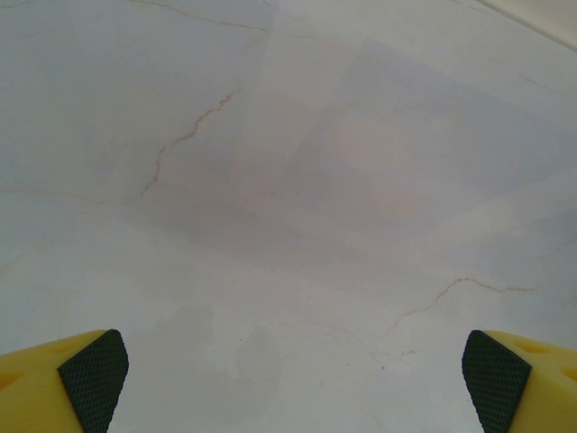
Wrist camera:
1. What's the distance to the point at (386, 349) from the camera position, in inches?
8.8 in.
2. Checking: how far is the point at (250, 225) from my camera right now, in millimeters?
Roughly 222 mm from the viewpoint.
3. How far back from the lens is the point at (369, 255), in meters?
Around 0.238 m.
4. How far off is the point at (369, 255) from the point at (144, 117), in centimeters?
Estimated: 17.1 cm.
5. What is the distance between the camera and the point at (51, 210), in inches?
Depth: 7.6 in.
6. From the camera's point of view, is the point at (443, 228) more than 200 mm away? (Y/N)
Y
